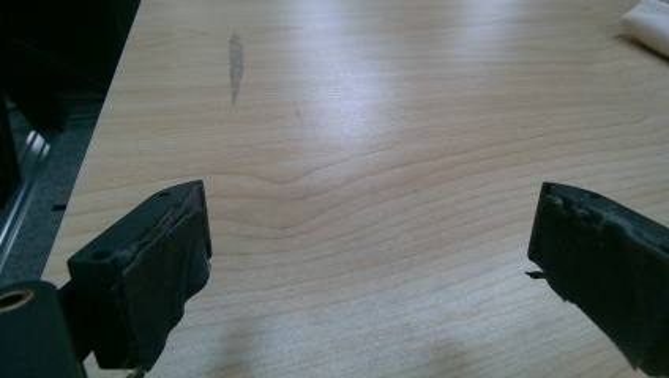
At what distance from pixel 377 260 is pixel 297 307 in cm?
3.5

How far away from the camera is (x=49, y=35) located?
87.8 centimetres

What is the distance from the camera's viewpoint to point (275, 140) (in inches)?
6.89

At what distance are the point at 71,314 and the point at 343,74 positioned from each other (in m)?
0.194

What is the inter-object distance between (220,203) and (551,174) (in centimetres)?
15.9

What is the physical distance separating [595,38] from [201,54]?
307 millimetres

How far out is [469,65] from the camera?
23.7cm

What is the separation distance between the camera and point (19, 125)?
3.519 ft

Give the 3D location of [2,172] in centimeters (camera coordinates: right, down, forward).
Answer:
(-87.7, -4.4, 89.8)

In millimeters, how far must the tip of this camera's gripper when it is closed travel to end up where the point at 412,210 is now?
44

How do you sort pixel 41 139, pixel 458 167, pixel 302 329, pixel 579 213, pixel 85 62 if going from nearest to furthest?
pixel 579 213 < pixel 302 329 < pixel 458 167 < pixel 85 62 < pixel 41 139

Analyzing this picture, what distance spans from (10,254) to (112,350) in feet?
3.588

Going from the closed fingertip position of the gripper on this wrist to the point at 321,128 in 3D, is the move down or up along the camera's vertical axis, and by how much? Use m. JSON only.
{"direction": "up", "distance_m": 0.040}

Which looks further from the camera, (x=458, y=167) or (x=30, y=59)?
(x=30, y=59)

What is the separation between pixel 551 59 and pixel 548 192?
0.219m

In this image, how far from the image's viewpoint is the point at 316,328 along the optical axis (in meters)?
0.114

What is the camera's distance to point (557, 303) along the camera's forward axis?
124 mm

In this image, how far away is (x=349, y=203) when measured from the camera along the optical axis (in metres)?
0.150

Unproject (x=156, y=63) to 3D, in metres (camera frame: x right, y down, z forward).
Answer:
(-0.114, -0.081, 0.218)

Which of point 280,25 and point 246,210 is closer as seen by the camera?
point 246,210

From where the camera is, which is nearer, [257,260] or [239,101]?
[257,260]

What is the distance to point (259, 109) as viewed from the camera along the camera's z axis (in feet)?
0.629

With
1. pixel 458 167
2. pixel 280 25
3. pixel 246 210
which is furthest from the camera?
pixel 280 25

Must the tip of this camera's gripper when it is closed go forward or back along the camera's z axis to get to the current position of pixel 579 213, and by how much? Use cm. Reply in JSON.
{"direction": "back", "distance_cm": 3.7}

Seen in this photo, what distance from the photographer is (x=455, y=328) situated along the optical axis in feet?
0.382

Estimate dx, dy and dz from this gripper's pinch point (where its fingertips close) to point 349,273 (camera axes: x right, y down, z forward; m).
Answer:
(-0.004, 0.024, 0.014)

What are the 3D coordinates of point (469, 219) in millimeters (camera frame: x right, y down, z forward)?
(58, 13, 148)
